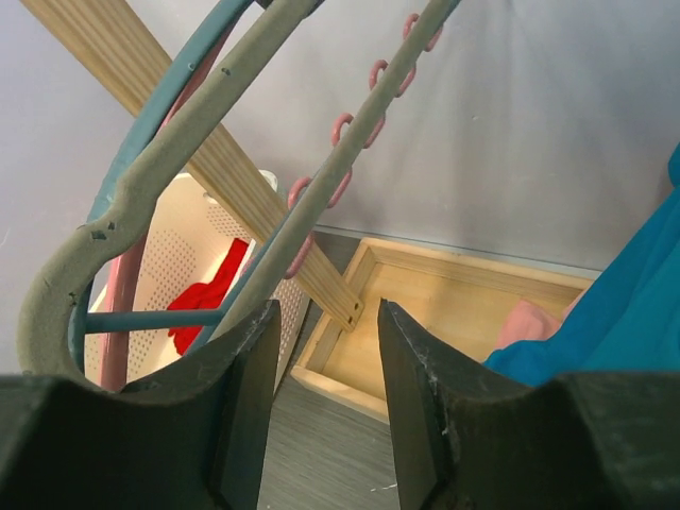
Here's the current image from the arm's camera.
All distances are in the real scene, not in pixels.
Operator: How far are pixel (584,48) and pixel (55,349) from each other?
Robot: Approximately 42.0 centimetres.
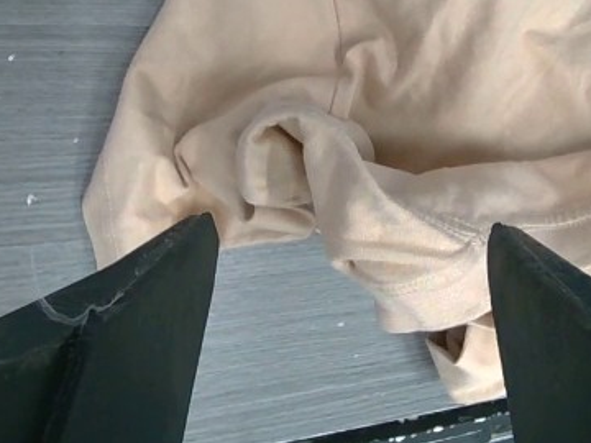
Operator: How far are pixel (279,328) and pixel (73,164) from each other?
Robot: Approximately 14.0 centimetres.
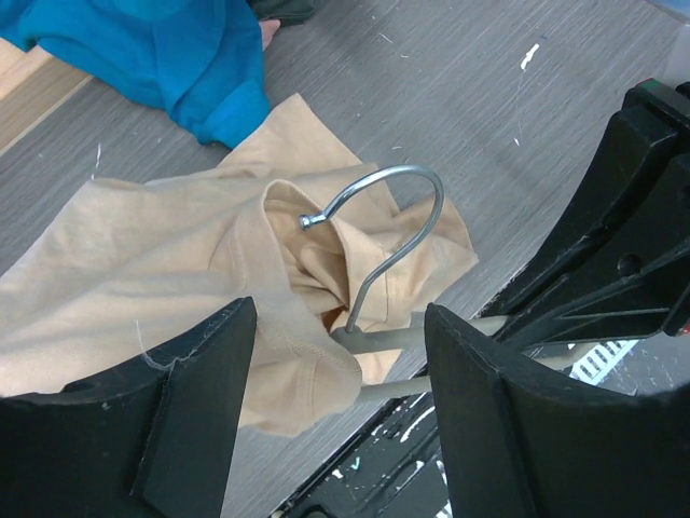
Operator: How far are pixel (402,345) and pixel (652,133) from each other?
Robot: Approximately 12.4 centimetres.
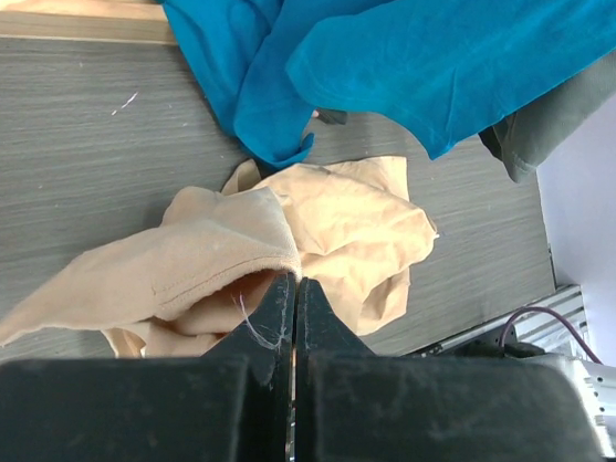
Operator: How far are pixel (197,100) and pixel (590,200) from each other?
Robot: Approximately 68.7 centimetres.
